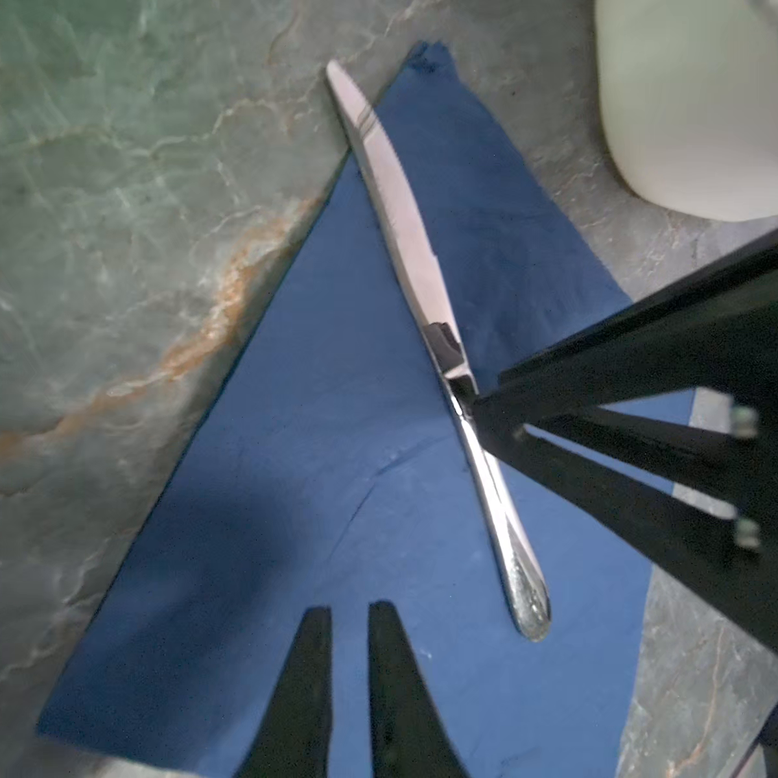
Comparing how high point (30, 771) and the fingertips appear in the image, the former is lower.
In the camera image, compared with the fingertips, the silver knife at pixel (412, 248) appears higher.
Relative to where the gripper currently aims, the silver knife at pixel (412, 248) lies 23 millimetres to the right and 62 millimetres up.
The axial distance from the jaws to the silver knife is 76 millimetres.
